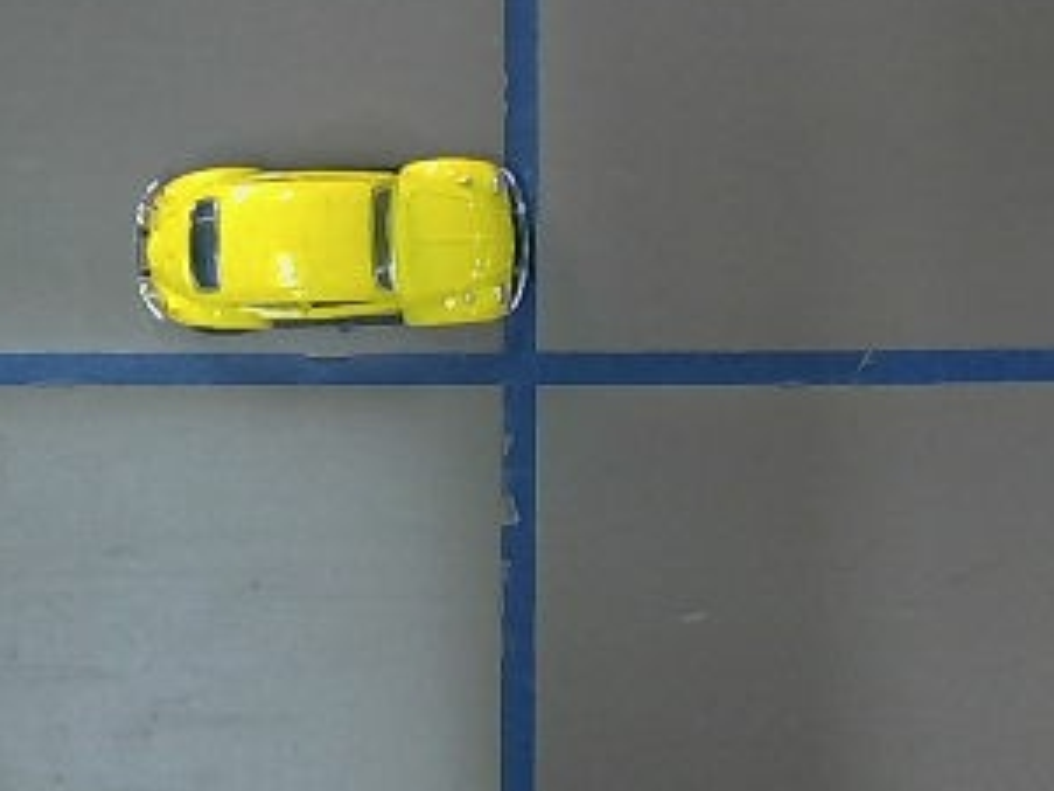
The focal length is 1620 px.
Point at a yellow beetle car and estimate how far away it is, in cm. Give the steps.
Location: (239, 246)
Edge pixels: (137, 251), (525, 239)
Apparent size = √((525 − 137)² + (251 − 239)²) = 388 px
Physical size ≈ 11.1 cm
Distance = focal length × physical size ÷ apparent size = 1620 × 11.1 ÷ 388 = 46.3 cm
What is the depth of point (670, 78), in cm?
47.8
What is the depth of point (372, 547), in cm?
48.4
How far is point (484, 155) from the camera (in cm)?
48.1
